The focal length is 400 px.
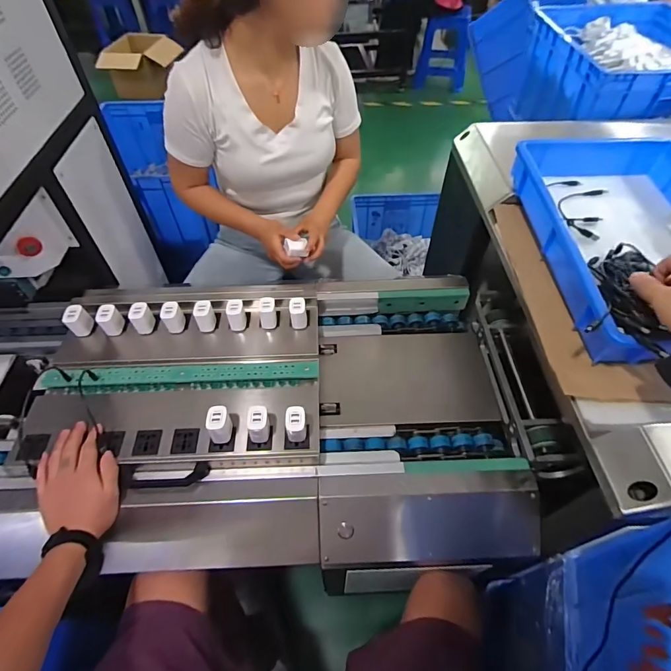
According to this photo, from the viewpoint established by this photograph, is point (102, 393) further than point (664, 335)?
Yes

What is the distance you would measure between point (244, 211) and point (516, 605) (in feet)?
3.077

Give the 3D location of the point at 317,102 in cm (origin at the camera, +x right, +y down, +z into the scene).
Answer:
(-3.6, -48.4, 82.6)

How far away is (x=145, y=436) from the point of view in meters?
0.647

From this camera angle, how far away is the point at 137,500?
619mm

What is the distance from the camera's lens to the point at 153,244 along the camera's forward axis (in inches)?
47.53

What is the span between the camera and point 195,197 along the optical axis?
867mm

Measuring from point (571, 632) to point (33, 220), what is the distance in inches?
43.29

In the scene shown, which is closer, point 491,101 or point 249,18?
point 249,18

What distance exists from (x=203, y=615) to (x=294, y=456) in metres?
0.257

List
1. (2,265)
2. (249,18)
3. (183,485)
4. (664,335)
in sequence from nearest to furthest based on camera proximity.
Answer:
(664,335) < (183,485) < (249,18) < (2,265)

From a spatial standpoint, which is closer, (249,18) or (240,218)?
(249,18)

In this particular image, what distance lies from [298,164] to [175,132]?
25.9cm

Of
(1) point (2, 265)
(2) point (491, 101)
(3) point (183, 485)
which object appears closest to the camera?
(3) point (183, 485)

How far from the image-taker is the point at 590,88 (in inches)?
38.19

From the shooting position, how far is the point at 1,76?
2.126 ft

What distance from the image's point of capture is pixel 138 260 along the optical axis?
1116mm

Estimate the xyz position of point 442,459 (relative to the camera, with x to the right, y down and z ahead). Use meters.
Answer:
(0.183, 0.211, 0.678)

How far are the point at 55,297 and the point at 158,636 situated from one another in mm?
746

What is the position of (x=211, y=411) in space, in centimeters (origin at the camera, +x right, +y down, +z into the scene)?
(-19.1, 11.6, 60.9)

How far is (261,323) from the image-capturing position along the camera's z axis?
2.471ft

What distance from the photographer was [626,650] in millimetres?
439

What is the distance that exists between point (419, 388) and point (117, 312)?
622 millimetres
